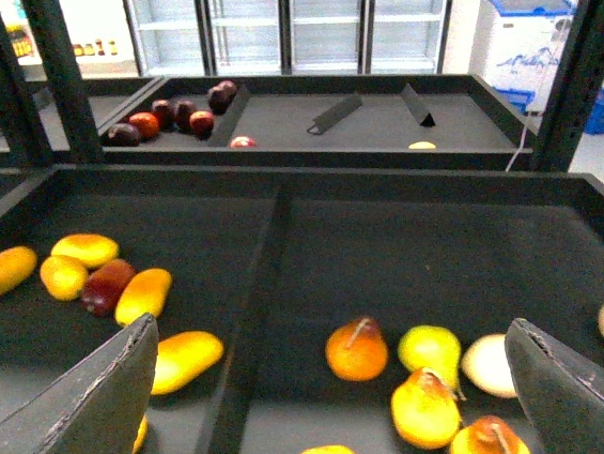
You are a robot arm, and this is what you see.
Work out how far the point at (601, 6) is from the camera's viewpoint.

0.753 m from the camera.

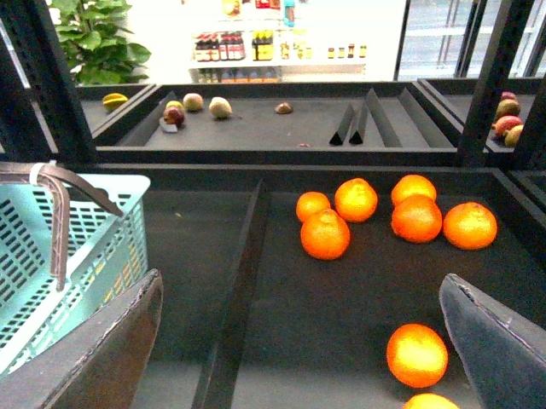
Work out how far the point at (495, 57) is from the camera's viewpoint.

0.697 m from the camera.

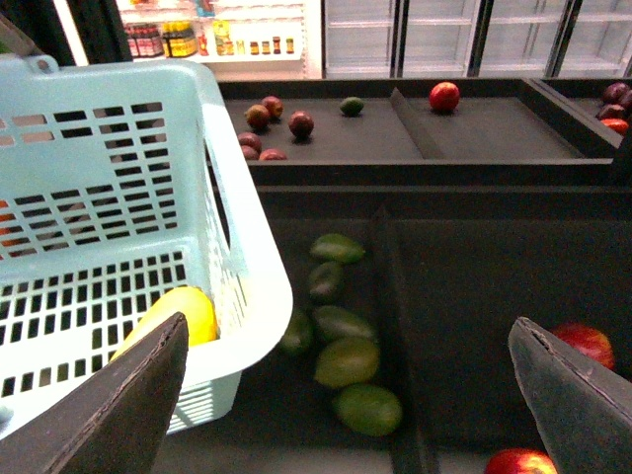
Work out how far the point at (121, 131) is from the camera's viewpoint.

0.357 m from the camera.

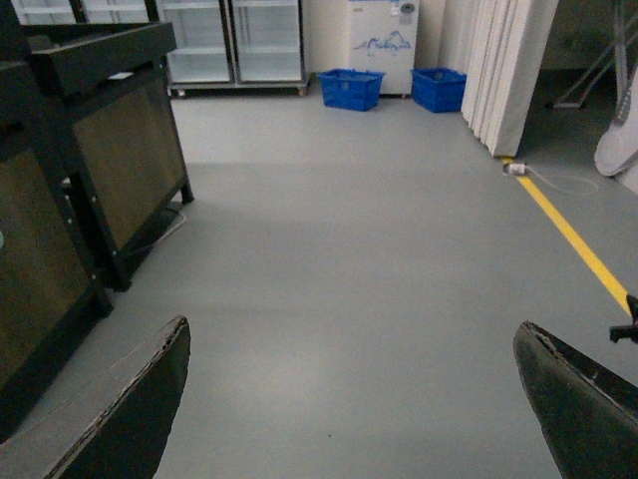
Work out how far the point at (539, 349) is from the camera's viewpoint.

0.089 m from the camera.

